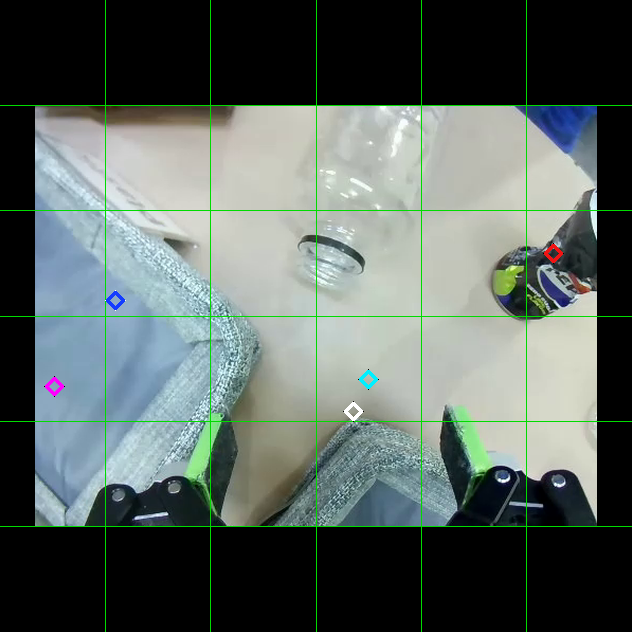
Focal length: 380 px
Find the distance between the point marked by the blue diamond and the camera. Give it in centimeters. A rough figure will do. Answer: 24 cm
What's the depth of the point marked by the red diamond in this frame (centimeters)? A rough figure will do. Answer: 21 cm
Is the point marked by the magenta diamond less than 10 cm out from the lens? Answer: No
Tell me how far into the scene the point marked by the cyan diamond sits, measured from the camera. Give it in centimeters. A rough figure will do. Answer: 26 cm
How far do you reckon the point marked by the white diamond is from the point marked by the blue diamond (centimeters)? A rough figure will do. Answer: 18 cm
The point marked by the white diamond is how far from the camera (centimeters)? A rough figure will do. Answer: 25 cm
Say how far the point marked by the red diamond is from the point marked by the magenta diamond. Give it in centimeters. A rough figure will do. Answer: 35 cm
